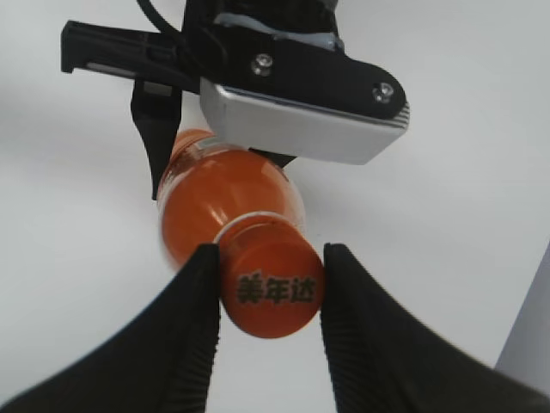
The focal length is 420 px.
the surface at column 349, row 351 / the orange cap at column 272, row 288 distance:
1.1 inches.
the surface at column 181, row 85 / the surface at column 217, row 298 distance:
4.7 inches.
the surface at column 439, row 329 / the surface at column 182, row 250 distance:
14.4 inches.
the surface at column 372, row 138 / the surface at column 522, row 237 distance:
15.0 inches.
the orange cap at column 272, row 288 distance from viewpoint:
4.3 inches.
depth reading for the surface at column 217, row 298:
4.3 inches.
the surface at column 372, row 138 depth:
5.8 inches.
